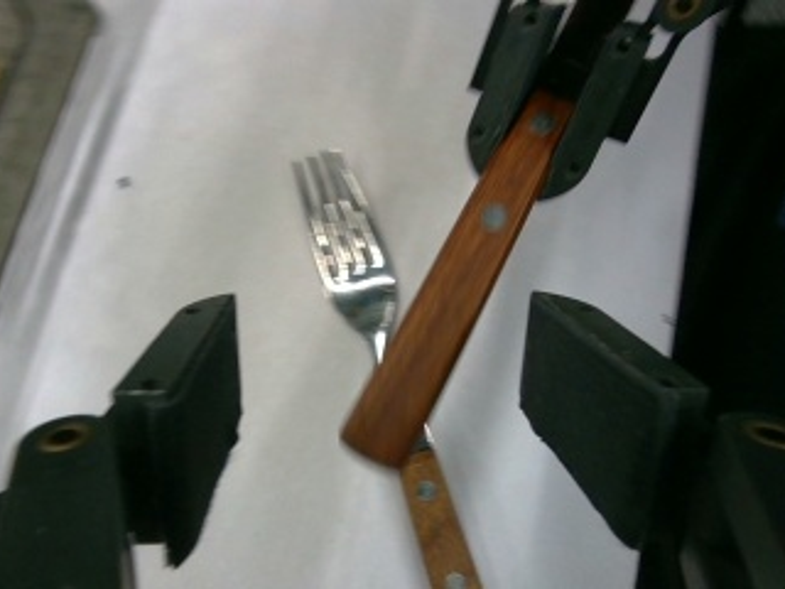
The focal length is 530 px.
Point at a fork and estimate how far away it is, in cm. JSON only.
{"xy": [361, 285], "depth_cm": 18.7}
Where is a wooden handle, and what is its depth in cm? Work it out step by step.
Position in the image: (408, 381)
Endpoints: (368, 454), (561, 101)
Apparent size = √((561 − 368)² + (454 − 101)²) = 402 px
Real size ≈ 9.4 cm
Depth = focal length × real size / apparent size = 530 × 9.4 / 402 = 12.4 cm
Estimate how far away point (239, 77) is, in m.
0.21
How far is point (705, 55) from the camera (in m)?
0.19
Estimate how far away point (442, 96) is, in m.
0.20
